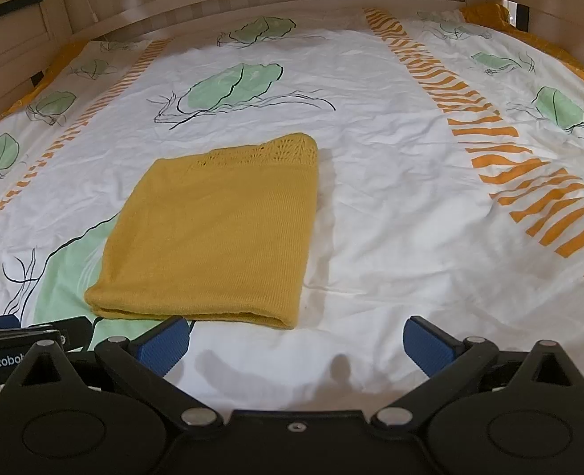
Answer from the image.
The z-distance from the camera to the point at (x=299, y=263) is 0.243 m.
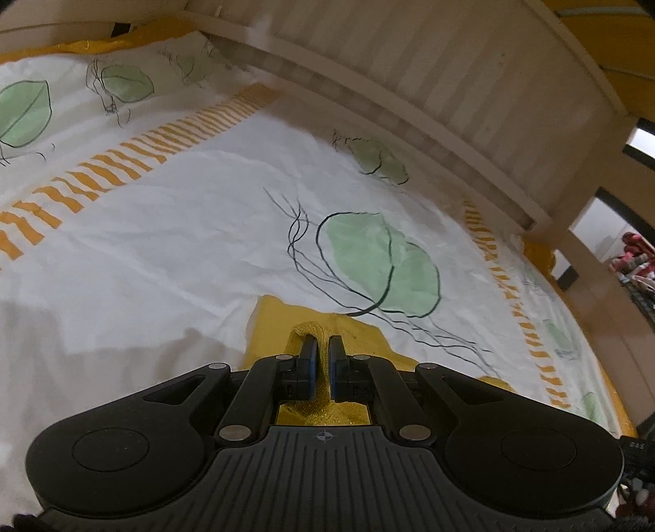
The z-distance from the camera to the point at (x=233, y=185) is 0.436 m.
